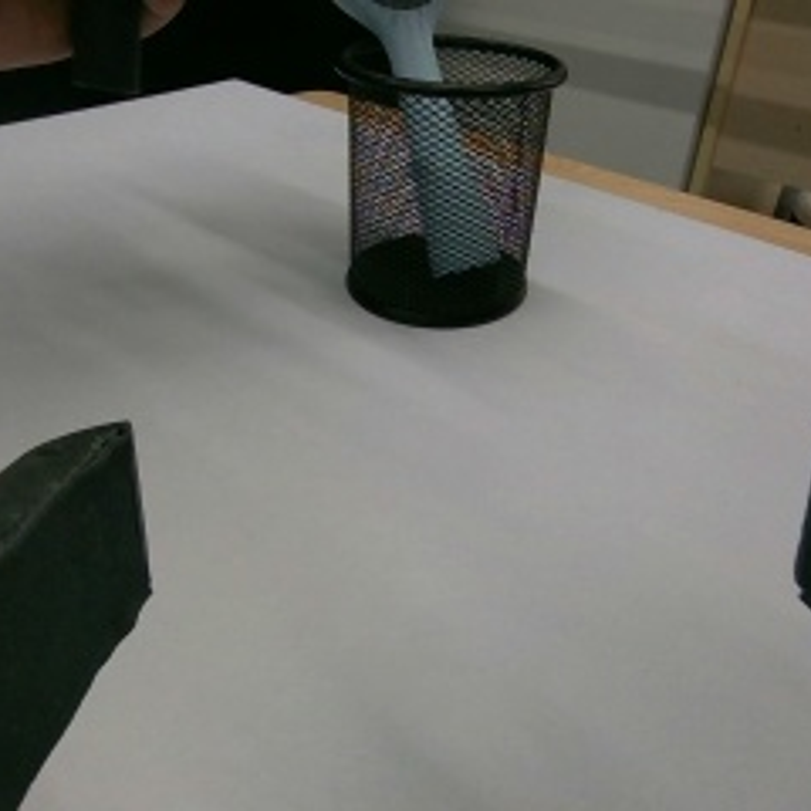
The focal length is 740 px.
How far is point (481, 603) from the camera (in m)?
0.196
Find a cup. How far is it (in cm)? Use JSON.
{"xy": [447, 136], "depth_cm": 26.3}
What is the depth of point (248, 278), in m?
0.341
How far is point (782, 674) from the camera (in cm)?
18.1
